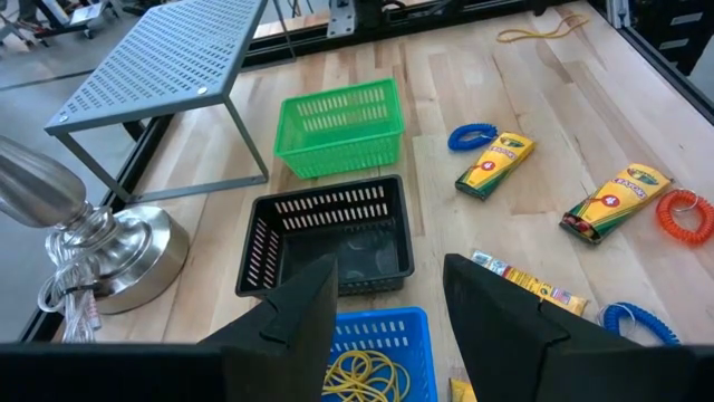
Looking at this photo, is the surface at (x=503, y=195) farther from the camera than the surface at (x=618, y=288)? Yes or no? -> Yes.
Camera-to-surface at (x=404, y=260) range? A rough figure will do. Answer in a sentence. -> The distance from the camera to the surface at (x=404, y=260) comes out to 323mm.
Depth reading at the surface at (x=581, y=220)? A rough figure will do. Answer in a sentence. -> The surface at (x=581, y=220) appears at a camera distance of 325mm.
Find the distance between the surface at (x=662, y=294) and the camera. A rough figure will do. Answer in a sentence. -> The camera is separated from the surface at (x=662, y=294) by 289mm.
